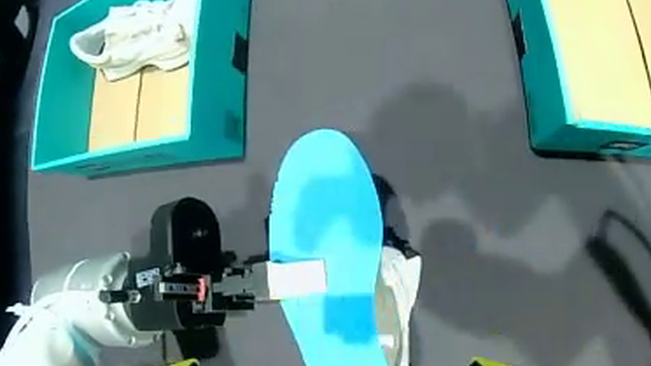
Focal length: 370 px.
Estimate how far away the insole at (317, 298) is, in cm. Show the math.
Actual size ≈ 6.8 cm
Opposite edges: (281, 302), (374, 293)
Size in pixels = sqrt((374 - 281)^2 + (302 - 293)^2) = 93 px
Distance from the camera = focal length * actual size / size in pixels = 370 * 6.8 / 93 = 27.1 cm
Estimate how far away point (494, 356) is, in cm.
45.1
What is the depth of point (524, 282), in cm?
43.7
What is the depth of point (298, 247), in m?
0.273
